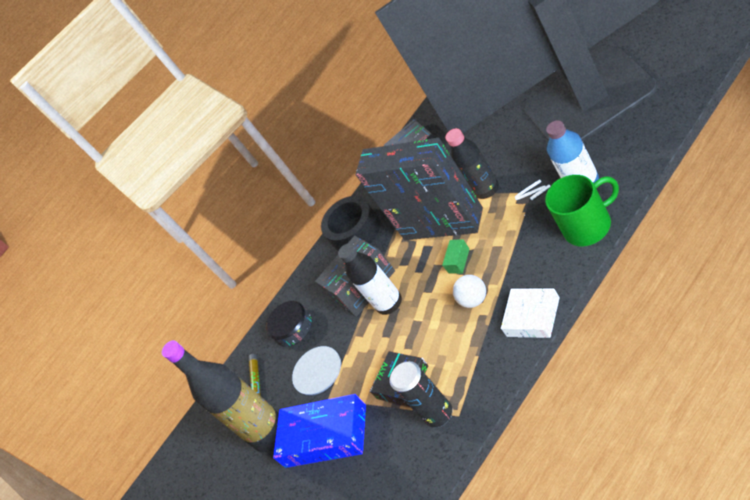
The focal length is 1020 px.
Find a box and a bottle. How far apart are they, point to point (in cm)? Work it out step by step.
Box: at (530, 312), depth: about 168.5 cm
Bottle: at (472, 165), depth: about 185.1 cm
Difference across the image: about 26.9 cm
Depth difference = 185.1 - 168.5 = 16.6 cm
Distance = sqrt(difference across the image^2 + depth difference^2) = sqrt(26.9^2 + 16.6^2) = 31.6 cm
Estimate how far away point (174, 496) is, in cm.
184.8
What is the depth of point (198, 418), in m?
1.933
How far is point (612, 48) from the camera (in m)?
1.982
